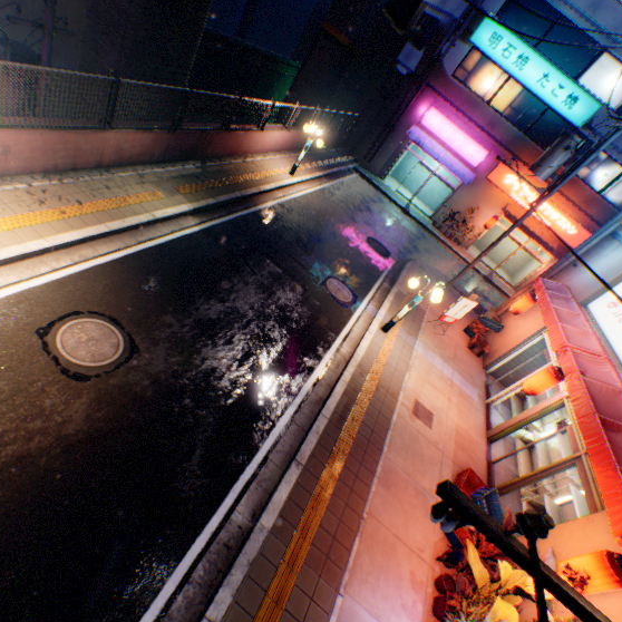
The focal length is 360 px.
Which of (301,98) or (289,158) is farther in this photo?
(301,98)

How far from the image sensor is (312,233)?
46.8 feet

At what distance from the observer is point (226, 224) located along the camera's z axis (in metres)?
11.2

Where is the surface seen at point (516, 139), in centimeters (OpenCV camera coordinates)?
(1195, -993, 2202)

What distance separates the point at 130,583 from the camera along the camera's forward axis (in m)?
4.24

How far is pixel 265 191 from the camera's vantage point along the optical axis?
14.1m

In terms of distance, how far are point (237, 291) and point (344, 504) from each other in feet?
18.3

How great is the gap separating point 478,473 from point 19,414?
10.1 m

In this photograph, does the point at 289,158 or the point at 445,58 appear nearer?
the point at 289,158

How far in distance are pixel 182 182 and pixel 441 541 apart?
11.6 m

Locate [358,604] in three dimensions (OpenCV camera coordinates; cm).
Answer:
(74, 463, 543)

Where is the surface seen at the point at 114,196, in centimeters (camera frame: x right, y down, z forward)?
(-490, -282, 878)

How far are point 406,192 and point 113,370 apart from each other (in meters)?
26.2

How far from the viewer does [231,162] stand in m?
14.0

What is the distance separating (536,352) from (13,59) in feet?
57.1

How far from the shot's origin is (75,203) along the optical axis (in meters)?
7.88

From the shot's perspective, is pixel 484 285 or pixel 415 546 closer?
pixel 415 546

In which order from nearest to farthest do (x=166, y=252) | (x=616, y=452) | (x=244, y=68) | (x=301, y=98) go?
(x=616, y=452) < (x=166, y=252) < (x=301, y=98) < (x=244, y=68)

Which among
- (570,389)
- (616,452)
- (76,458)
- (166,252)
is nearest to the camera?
(76,458)

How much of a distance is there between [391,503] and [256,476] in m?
2.96

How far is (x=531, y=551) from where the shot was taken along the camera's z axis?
1.74m

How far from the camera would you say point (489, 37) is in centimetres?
2067

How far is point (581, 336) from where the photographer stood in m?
9.74
